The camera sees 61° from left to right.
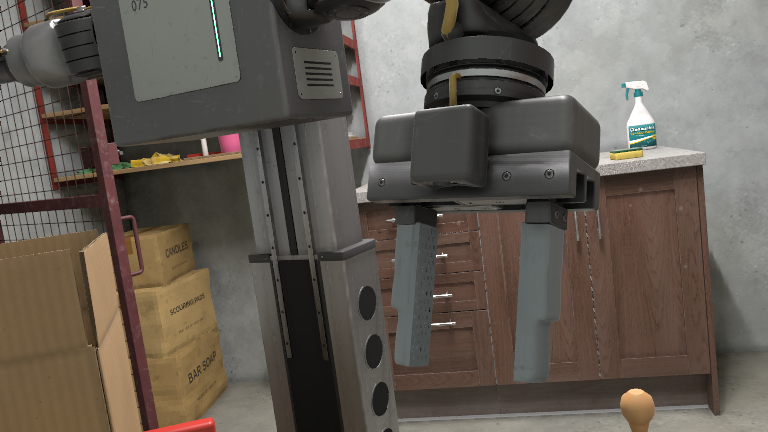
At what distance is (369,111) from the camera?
2870 mm

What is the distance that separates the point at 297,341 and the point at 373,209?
46.55 inches

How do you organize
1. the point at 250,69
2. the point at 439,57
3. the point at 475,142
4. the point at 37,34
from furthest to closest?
the point at 37,34
the point at 250,69
the point at 439,57
the point at 475,142

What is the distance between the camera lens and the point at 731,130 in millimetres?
2621

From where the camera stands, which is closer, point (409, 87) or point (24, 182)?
point (24, 182)

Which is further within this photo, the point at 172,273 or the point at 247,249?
the point at 247,249

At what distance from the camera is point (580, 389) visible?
235.6cm

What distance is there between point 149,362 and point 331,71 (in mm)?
2060

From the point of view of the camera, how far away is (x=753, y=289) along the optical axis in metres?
2.691

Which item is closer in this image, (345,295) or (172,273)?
(345,295)

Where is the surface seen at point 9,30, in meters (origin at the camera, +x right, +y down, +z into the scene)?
(-1.450, -0.718, 2.501)

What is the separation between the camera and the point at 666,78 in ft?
8.650

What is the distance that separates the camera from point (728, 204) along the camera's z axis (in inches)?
104.81

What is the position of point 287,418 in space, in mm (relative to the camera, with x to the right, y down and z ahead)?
(-183, 385, 1228)

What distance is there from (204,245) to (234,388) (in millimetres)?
699

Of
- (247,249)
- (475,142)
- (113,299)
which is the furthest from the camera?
(247,249)

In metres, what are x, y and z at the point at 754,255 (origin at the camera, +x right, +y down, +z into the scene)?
(1.533, 0.163, 2.672)

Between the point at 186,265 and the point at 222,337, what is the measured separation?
449mm

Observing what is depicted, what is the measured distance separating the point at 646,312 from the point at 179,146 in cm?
214.9

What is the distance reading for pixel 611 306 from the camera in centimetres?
223.1

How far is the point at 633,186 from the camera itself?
7.096 ft

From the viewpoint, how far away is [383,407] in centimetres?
119.3

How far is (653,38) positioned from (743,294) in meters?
1.129
